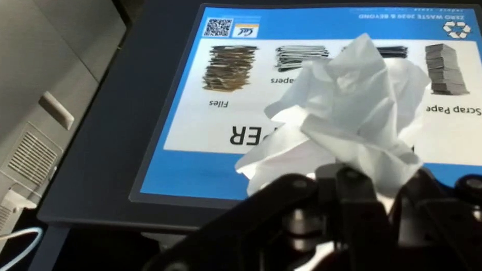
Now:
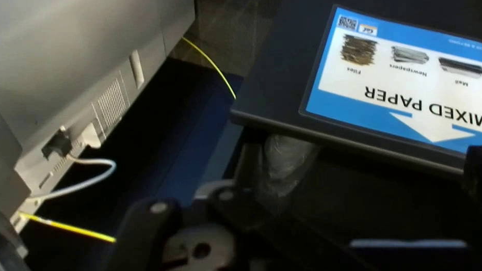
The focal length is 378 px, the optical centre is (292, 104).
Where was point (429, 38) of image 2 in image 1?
[331, 21]
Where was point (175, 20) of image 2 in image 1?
[97, 39]
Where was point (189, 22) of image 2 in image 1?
[119, 35]
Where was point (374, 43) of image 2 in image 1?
[252, 50]
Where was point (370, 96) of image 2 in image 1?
[237, 141]
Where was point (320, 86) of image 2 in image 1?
[167, 145]
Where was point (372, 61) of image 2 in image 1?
[246, 81]
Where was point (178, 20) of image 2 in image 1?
[101, 37]
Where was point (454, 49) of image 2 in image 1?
[366, 28]
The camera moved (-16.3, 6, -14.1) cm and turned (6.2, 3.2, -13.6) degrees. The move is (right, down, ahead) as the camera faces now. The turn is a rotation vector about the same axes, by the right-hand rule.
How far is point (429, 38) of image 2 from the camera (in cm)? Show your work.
Match in image 1: (331, 21)
Lens distortion: small
Corrected for the turn = (331, 21) rotated by (-6.2, -3.2, 13.6) degrees = (323, 72)
Disparity in x = 323 - 429 = -106 px
Pixels from centre = 323 - 292 = 31 px
Depth = (focal length * move right - pixels from centre * move ahead) / disparity = (378 * (-16.3) - 31 * (-14.1)) / (-106) = (-6161.4 - (-437.1)) / (-106) = -5724.3 / (-106) = 54.0 cm
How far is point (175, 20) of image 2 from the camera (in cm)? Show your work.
Match in image 1: (97, 39)
Lens distortion: small
Corrected for the turn = (97, 39) rotated by (-6.2, -3.2, 13.6) degrees = (90, 32)
Disparity in x = 90 - 175 = -85 px
Pixels from centre = 90 - 292 = -202 px
Depth = (focal length * move right - pixels from centre * move ahead) / disparity = (378 * (-16.3) - (-202) * (-14.1)) / (-85) = (-6161.4 - 2848.2) / (-85) = -9009.6 / (-85) = 106.0 cm
